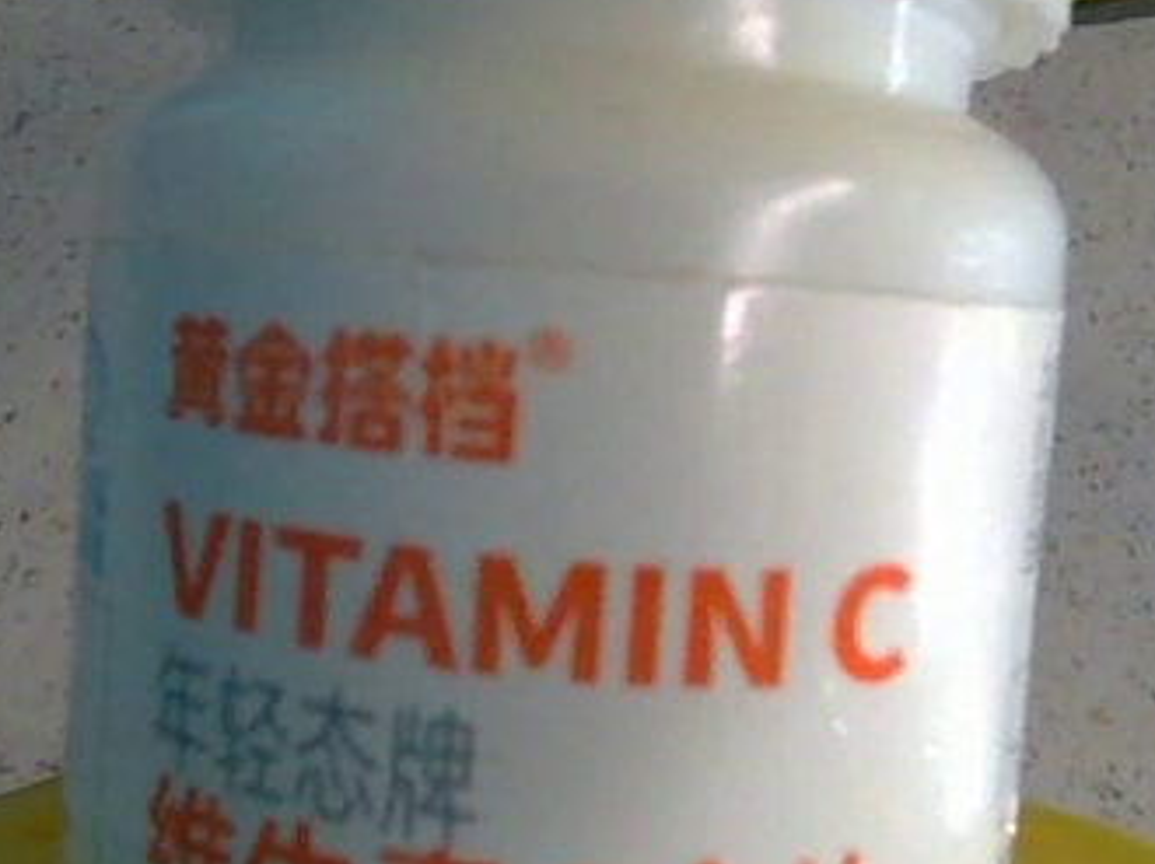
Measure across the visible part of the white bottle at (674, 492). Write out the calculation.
True size: about 4.2 cm
Endpoints: (84, 459), (1038, 513)
Size in pixels = sqrt((1038 - 84)^2 + (513 - 459)^2) = 956 px
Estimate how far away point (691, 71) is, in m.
0.052
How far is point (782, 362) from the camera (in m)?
0.051
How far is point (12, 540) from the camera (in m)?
0.299
